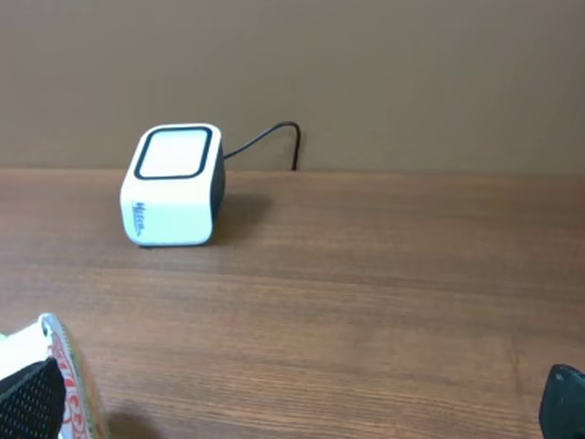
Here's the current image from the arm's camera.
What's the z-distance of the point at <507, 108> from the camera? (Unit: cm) Somewhere near 55.2cm.
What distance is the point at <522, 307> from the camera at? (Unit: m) Estimated at 0.380m.
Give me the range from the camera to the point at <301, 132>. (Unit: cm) The depth is 61.3cm.
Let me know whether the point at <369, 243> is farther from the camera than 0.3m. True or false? true
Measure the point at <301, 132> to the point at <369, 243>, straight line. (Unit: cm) The distance is about 19.9cm.
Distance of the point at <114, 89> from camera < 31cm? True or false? false
